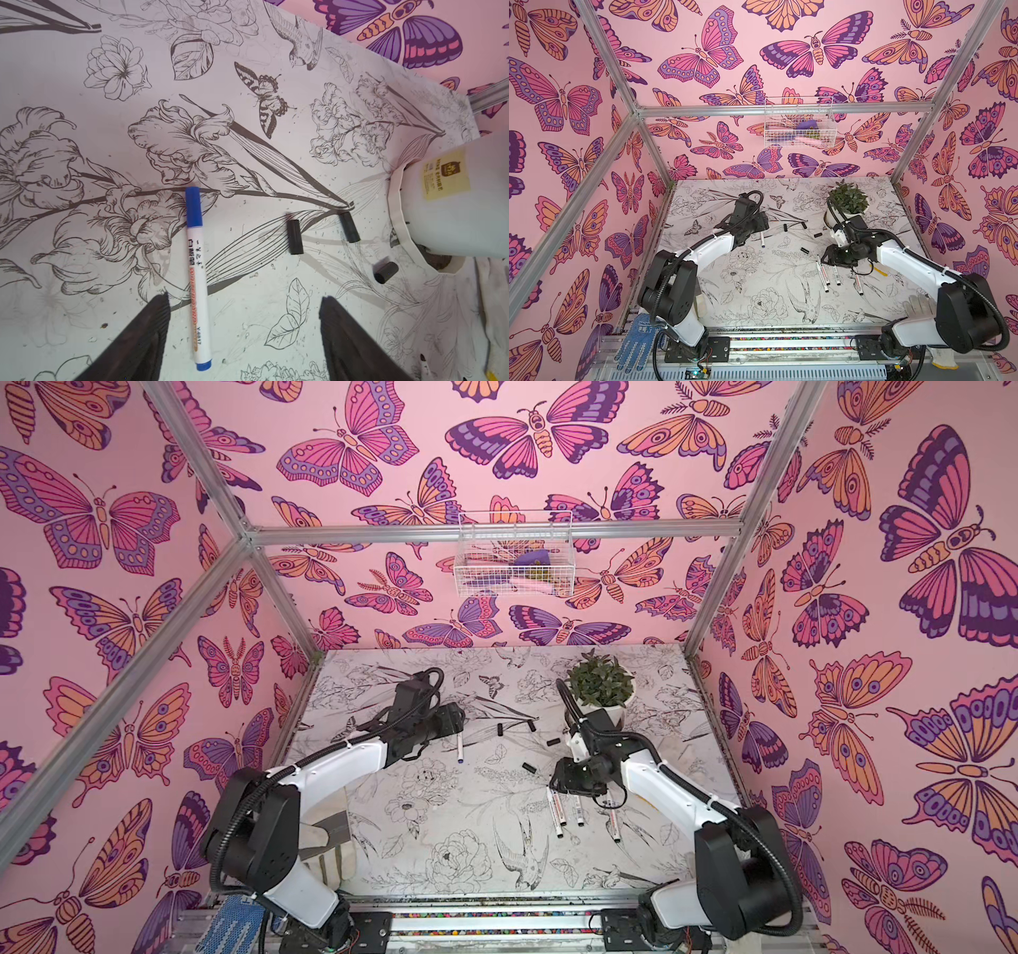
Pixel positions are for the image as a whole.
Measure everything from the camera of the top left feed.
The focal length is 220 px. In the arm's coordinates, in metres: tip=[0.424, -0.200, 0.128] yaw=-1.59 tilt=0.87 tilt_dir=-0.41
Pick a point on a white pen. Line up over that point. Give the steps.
White pen: at (196, 273)
Spot straight below the gripper: (186, 286)
Error right in the image ≈ 0.006 m
Error up in the image ≈ 0.010 m
Image right, in the arm's axes = (cos(yaw), sin(yaw)) = (cos(-1.59), sin(-1.59)) = (-0.019, -1.000)
Image up, in the arm's axes = (-sin(yaw), cos(yaw)) = (1.000, -0.019)
Move = error right × image right + error up × image up = 0.006 × (-0.019, -1.000) + 0.010 × (1.000, -0.019) = (0.010, -0.006) m
Target = tip + move = (0.424, -0.200) + (0.010, -0.006) = (0.434, -0.206) m
Distance to move = √(0.010² + (-0.006)²) = 0.012 m
Already lined up (within 0.02 m)? 0.012 < 0.02, so yes
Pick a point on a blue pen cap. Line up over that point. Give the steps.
Blue pen cap: at (194, 208)
Spot straight below the gripper: (186, 286)
Error right in the image ≈ 0.000 m
Error up in the image ≈ 0.061 m
Image right, in the arm's axes = (cos(yaw), sin(yaw)) = (cos(-1.59), sin(-1.59)) = (-0.019, -1.000)
Image up, in the arm's axes = (-sin(yaw), cos(yaw)) = (1.000, -0.019)
Move = error right × image right + error up × image up = 0.000 × (-0.019, -1.000) + 0.061 × (1.000, -0.019) = (0.061, -0.001) m
Target = tip + move = (0.424, -0.200) + (0.061, -0.001) = (0.485, -0.201) m
Distance to move = √(0.061² + (-0.001)²) = 0.061 m
Already lined up (within 0.02 m)? 0.061 ≥ 0.02, so no
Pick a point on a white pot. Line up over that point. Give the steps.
White pot: at (473, 208)
Spot straight below the gripper: (186, 286)
Error right in the image ≈ 0.299 m
Error up in the image ≈ 0.070 m
Image right, in the arm's axes = (cos(yaw), sin(yaw)) = (cos(-1.59), sin(-1.59)) = (-0.019, -1.000)
Image up, in the arm's axes = (-sin(yaw), cos(yaw)) = (1.000, -0.019)
Move = error right × image right + error up × image up = 0.299 × (-0.019, -1.000) + 0.070 × (1.000, -0.019) = (0.064, -0.300) m
Target = tip + move = (0.424, -0.200) + (0.064, -0.300) = (0.488, -0.500) m
Distance to move = √(0.064² + (-0.300)²) = 0.307 m
Already lined up (within 0.02 m)? 0.307 ≥ 0.02, so no
